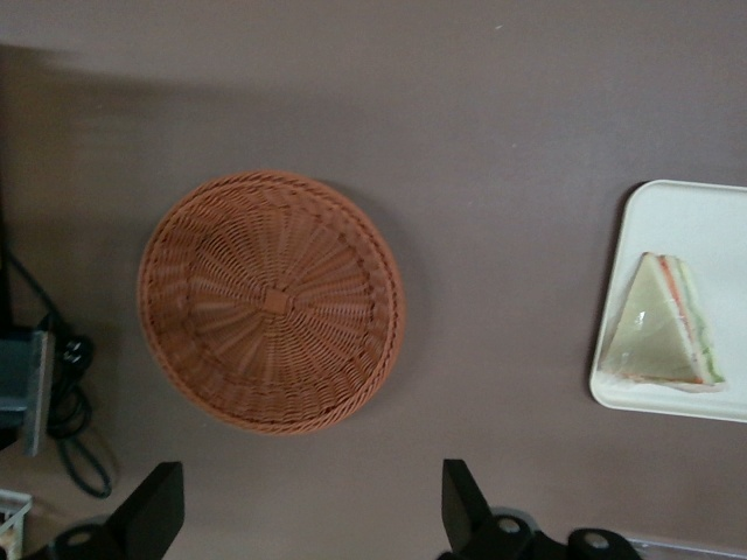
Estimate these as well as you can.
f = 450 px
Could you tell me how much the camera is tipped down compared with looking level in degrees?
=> 79
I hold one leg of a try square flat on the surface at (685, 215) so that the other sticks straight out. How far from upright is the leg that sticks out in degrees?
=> 1
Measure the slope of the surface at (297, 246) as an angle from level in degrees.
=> 1
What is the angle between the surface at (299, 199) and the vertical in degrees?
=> 27
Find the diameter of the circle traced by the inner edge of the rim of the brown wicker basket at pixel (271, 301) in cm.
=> 27.3
